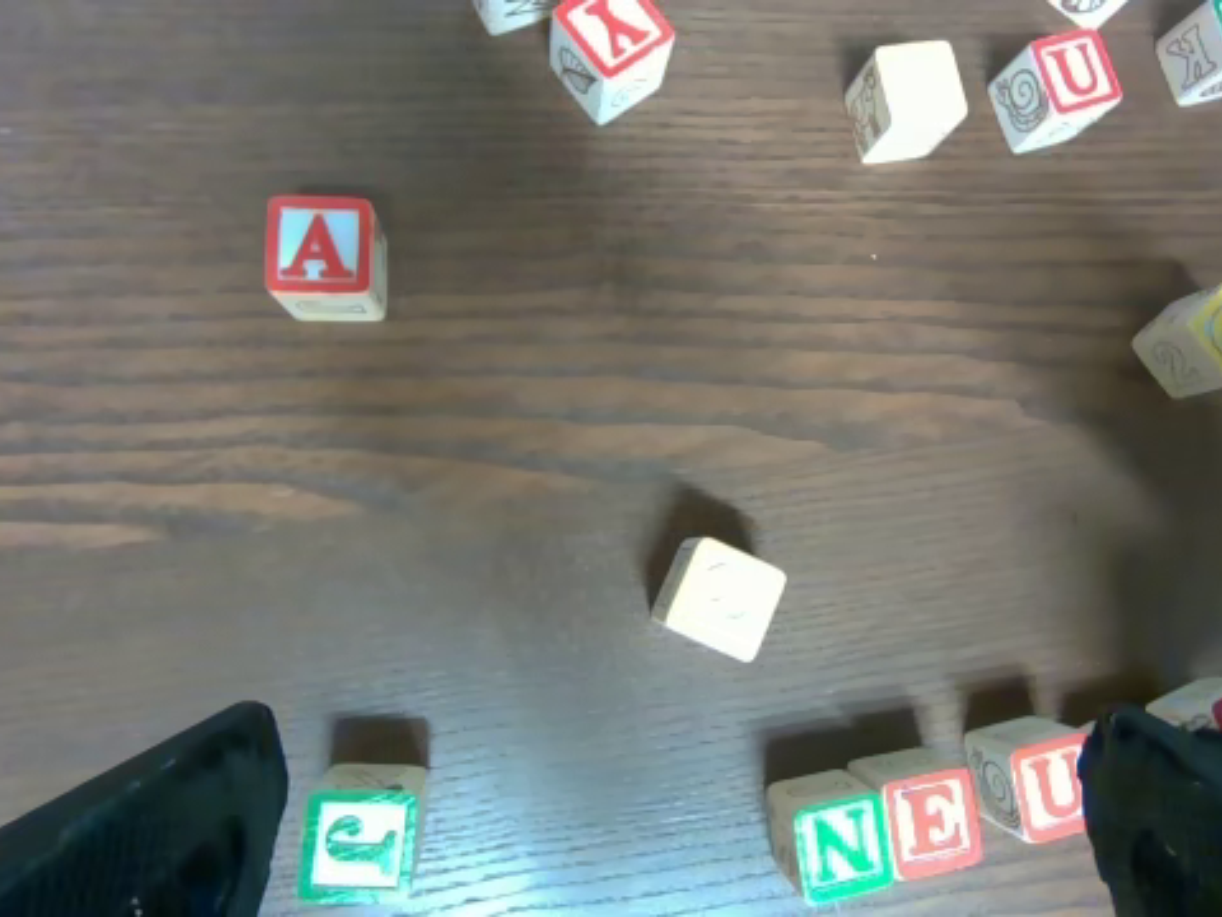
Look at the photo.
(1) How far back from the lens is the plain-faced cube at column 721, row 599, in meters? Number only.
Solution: 0.255
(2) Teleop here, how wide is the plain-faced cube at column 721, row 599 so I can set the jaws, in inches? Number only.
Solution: 1.4
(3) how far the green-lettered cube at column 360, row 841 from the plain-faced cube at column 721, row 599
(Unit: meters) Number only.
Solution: 0.123
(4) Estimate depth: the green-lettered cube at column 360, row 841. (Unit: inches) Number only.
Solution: 9.0
